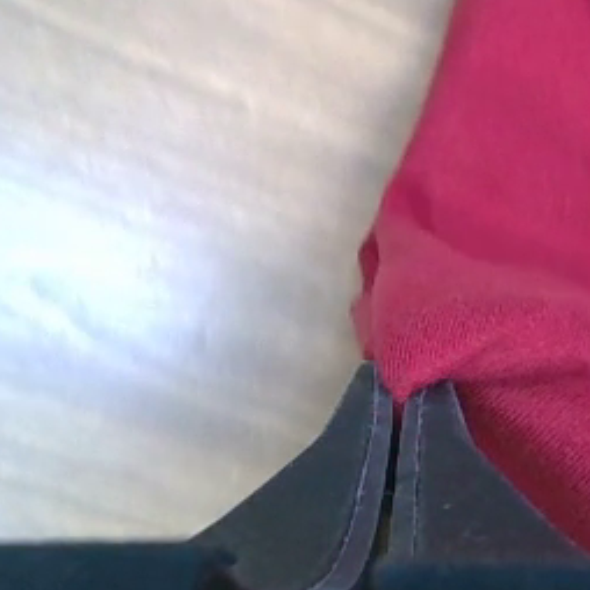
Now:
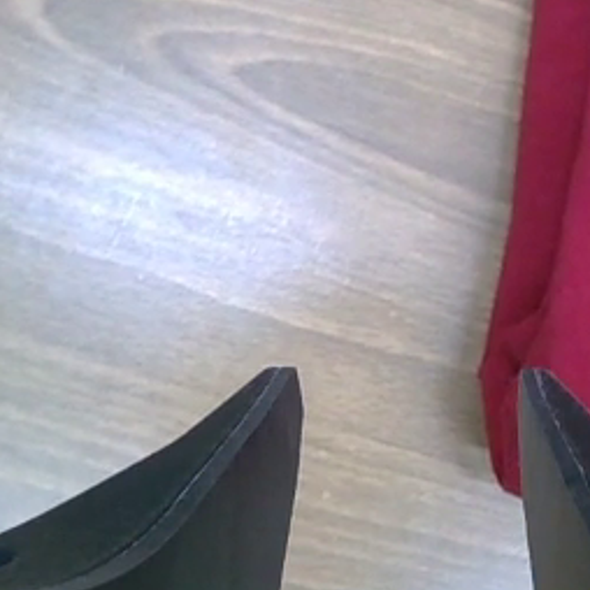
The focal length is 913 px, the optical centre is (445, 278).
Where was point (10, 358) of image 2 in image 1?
out of view
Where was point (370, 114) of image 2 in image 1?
out of view
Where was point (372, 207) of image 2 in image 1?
out of view
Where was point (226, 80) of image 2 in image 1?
out of view
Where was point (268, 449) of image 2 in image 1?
on the gripper
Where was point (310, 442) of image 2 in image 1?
[136, 159]
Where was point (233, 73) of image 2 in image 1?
out of view
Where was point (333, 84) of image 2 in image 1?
out of view
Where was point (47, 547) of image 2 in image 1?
on the gripper
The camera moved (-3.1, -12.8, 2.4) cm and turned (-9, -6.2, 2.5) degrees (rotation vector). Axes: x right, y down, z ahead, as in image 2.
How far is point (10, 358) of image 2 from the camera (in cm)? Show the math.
Match in image 1: out of view, so can't triangulate
Depth: about 25.5 cm
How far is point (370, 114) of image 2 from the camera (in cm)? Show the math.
Match in image 1: out of view, so can't triangulate
Depth: about 27.2 cm
